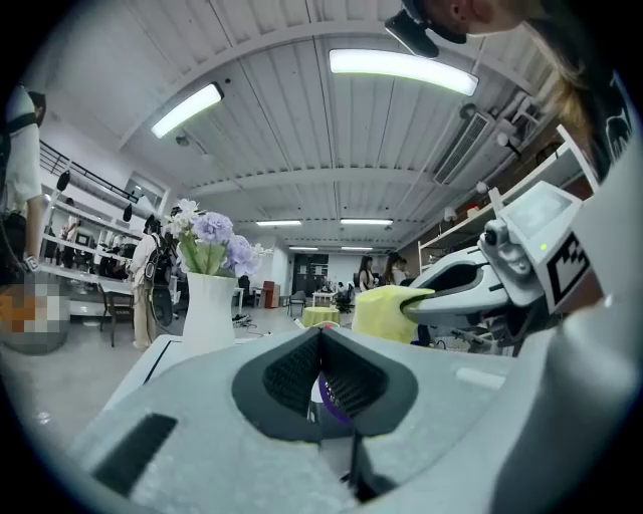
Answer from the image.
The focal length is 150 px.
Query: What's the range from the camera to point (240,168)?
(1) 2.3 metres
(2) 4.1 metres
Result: (1)
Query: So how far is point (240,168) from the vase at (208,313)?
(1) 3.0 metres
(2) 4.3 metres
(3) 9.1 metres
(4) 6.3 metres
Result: (1)
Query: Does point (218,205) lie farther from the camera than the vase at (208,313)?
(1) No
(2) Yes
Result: (2)
